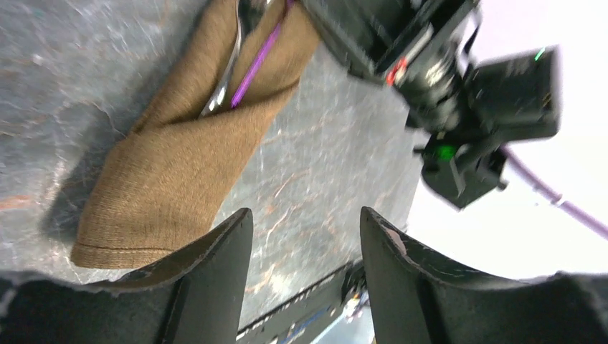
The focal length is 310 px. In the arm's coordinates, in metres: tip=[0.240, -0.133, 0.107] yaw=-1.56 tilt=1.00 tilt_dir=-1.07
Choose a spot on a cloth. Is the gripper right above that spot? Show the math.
Cloth: pixel (173, 166)
Spot straight below the gripper: (198, 168)
Gap right in the picture ≈ -0.016 m
Gap up in the picture ≈ 0.007 m
Picture right, in the arm's axes = (cos(yaw), sin(yaw)) = (cos(-1.56), sin(-1.56)) = (0.011, -1.000)
Picture up, in the arm's axes = (-sin(yaw), cos(yaw)) = (1.000, 0.011)
Move = gap right × picture right + gap up × picture up = -0.016 × (0.011, -1.000) + 0.007 × (1.000, 0.011) = (0.007, 0.016) m
Target = tip + move = (0.240, -0.133) + (0.007, 0.016) = (0.247, -0.117) m
Distance to move = √(0.007² + 0.016²) = 0.017 m
Lined up (within 0.02 m)? 0.017 < 0.02, so yes
